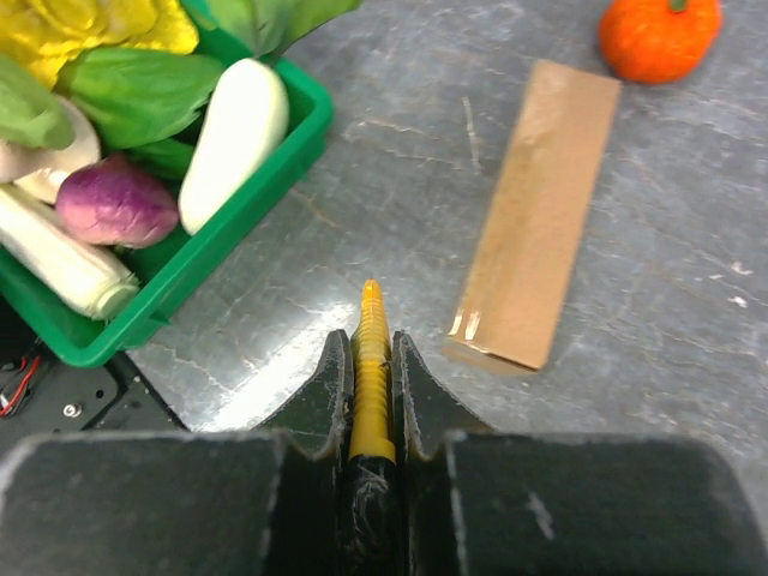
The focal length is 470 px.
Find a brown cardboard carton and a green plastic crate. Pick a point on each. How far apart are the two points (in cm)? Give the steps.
Brown cardboard carton: pixel (502, 330), depth ~ 24.8 cm
Green plastic crate: pixel (174, 267), depth ~ 30.0 cm
Gap in the image plane ~ 20.0 cm
Depth gap = 30.0 - 24.8 = 5.2 cm
Distance = sqrt(gap in the image plane**2 + depth gap**2) = sqrt(20.0**2 + 5.2**2) = 20.7 cm
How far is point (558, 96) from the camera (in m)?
0.273
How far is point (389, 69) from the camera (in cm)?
39.0
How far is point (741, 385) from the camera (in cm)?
32.1
